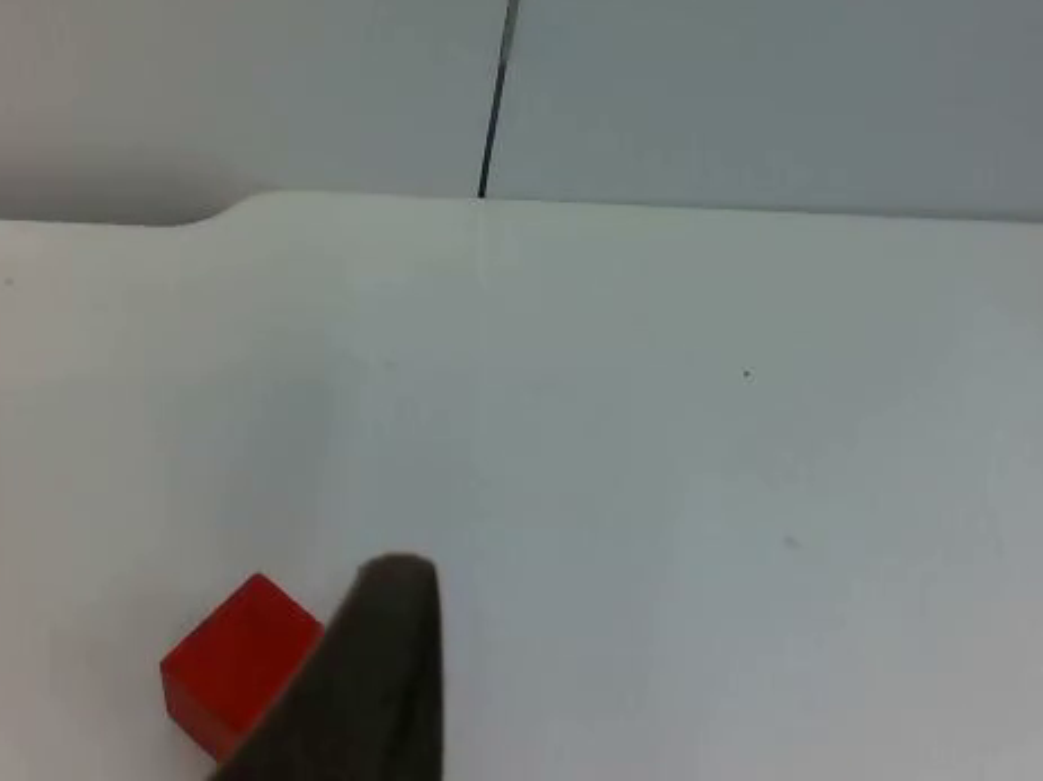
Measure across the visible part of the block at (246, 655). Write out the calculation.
Real span: about 6.4 cm
Edges: (177, 724), (299, 603)
Span in the image = sqrt((299 - 177)^2 + (724 - 603)^2) = 172 px
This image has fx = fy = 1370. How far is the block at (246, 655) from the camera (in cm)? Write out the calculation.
Distance = focal length * real span / span in the image = 1370 * 6.4 / 172 = 51.0 cm
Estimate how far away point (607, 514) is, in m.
0.615
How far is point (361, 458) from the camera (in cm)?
61.9
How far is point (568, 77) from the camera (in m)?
0.671
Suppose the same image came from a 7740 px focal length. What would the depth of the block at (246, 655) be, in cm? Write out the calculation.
Distance = focal length * real span / span in the image = 7740 * 6.4 / 172 = 288.0 cm
